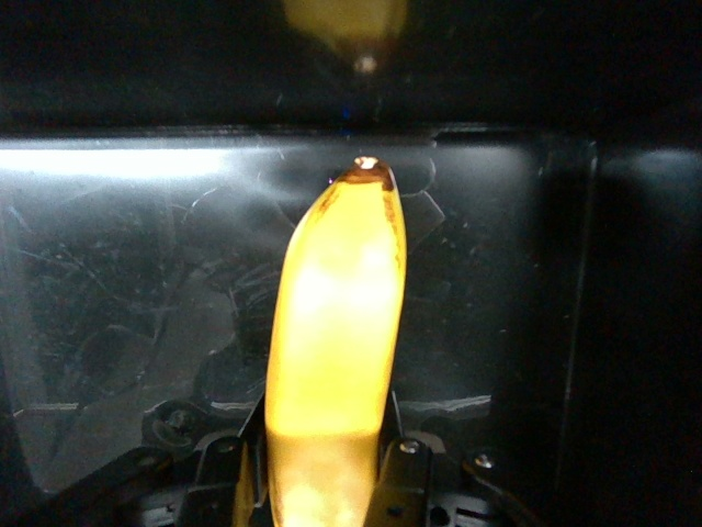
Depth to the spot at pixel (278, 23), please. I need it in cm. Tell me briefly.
The distance between the lens and the spot at pixel (278, 23) is 8.5 cm.
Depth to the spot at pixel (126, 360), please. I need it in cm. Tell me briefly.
The distance between the lens and the spot at pixel (126, 360) is 16.1 cm.
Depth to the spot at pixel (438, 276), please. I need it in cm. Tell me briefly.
The distance between the lens and the spot at pixel (438, 276) is 15.2 cm.
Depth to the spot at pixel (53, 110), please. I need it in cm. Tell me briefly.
The distance between the lens and the spot at pixel (53, 110) is 13.0 cm.
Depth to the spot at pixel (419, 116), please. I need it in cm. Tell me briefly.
The distance between the lens and the spot at pixel (419, 116) is 13.7 cm.
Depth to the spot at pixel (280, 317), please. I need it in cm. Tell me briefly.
The distance between the lens and the spot at pixel (280, 317) is 12.0 cm.
